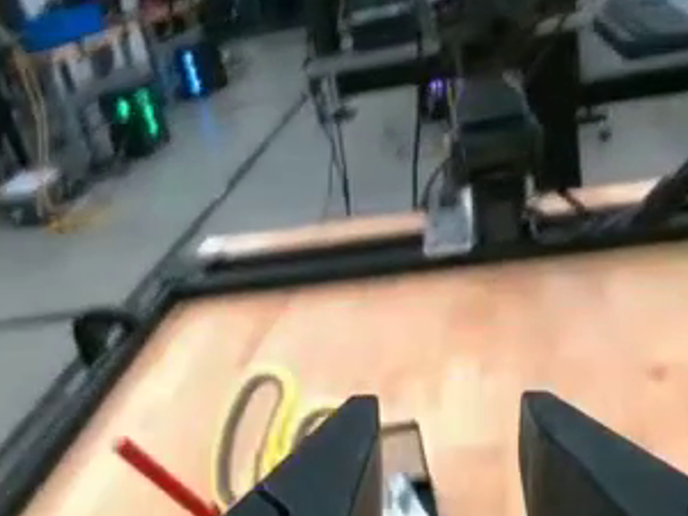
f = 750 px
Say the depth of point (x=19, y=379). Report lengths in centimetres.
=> 254 cm
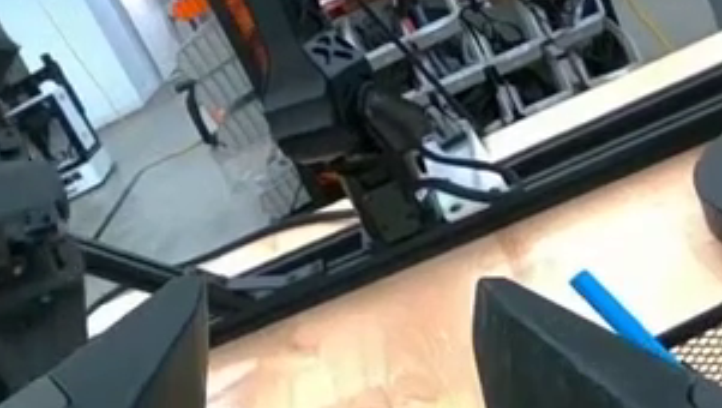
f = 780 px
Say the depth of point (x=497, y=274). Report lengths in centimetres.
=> 53 cm
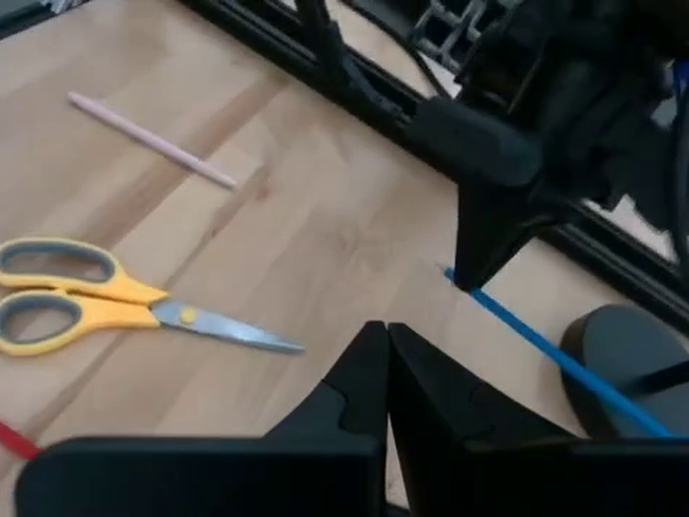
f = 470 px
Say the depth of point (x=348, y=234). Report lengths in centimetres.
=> 39 cm
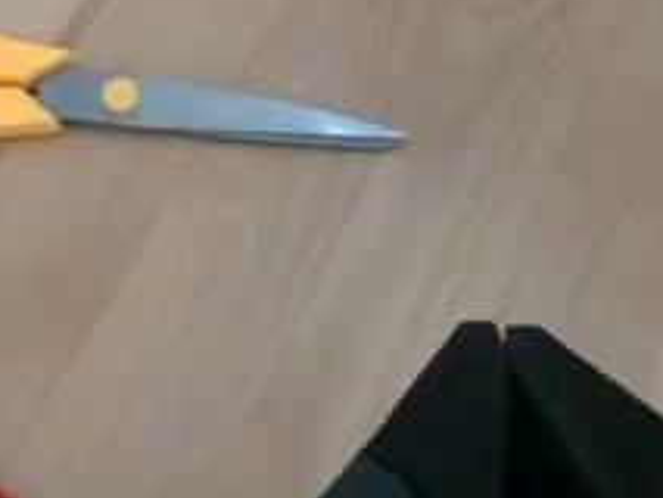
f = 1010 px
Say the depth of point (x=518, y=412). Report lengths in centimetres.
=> 9 cm
